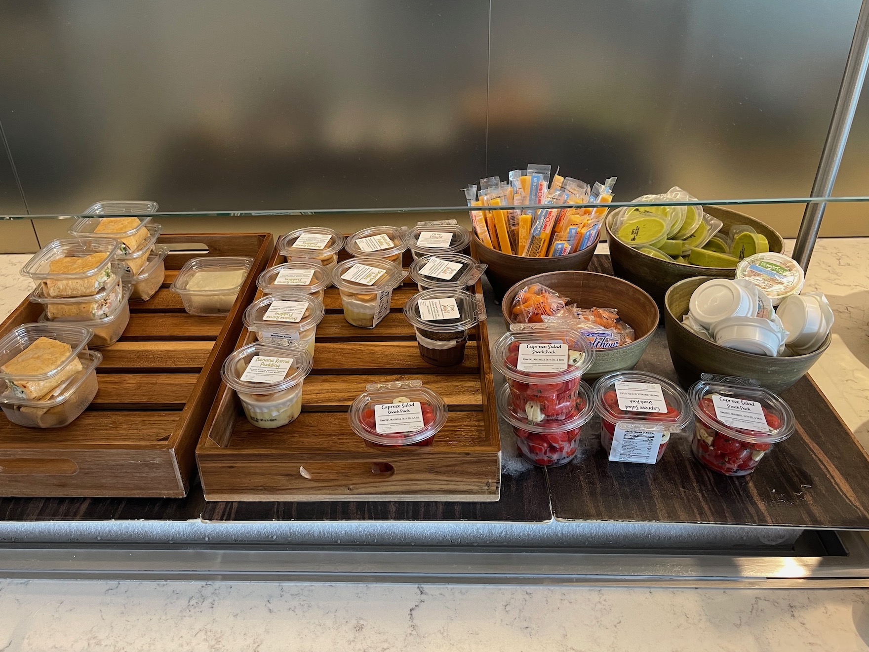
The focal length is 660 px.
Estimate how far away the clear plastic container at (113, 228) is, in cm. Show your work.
Edge pixels: (69, 230), (148, 230)
True size: about 18.2 cm
Size in the image = 148 - 69 = 79 px
Depth = focal length * true size / size in the image = 660 * 18.2 / 79 = 152.1 cm
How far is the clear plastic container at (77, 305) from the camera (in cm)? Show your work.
Edge pixels: (30, 301), (124, 291)
True size: about 19.0 cm
Size in the image = sqrt((124 - 30)^2 + (301 - 291)^2) = 95 px
Depth = focal length * true size / size in the image = 660 * 19.0 / 95 = 132.0 cm
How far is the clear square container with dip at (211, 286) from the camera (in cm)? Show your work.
Edge pixels: (171, 286), (241, 286)
True size: about 15.5 cm
Size in the image = 241 - 171 = 70 px
Depth = focal length * true size / size in the image = 660 * 15.5 / 70 = 146.1 cm
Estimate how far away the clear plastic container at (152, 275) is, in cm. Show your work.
Edge pixels: (166, 246), (132, 297)
True size: about 14.1 cm
Size in the image = sqrt((166 - 132)^2 + (297 - 246)^2) = 61 px
Depth = focal length * true size / size in the image = 660 * 14.1 / 61 = 152.6 cm
